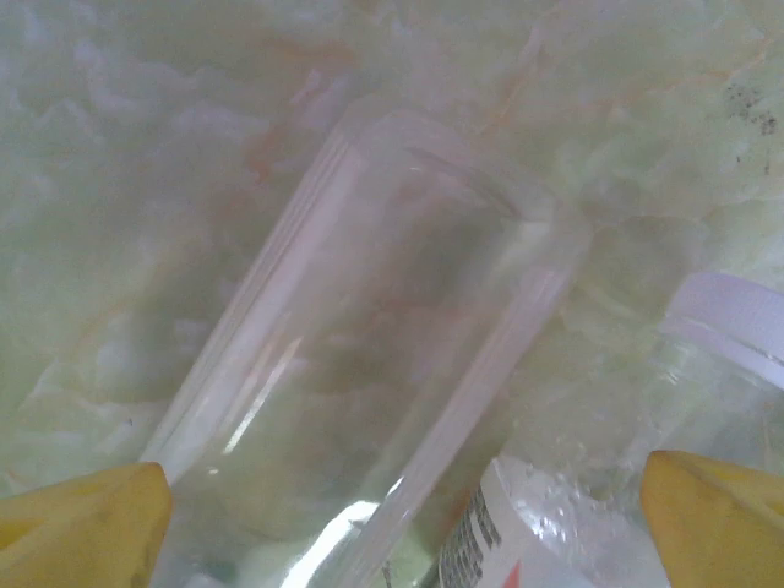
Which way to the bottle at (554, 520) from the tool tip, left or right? right
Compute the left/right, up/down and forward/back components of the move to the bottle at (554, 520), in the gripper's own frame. 35 millimetres right, 20 millimetres down and 8 millimetres forward
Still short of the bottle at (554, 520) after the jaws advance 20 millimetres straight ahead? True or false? false
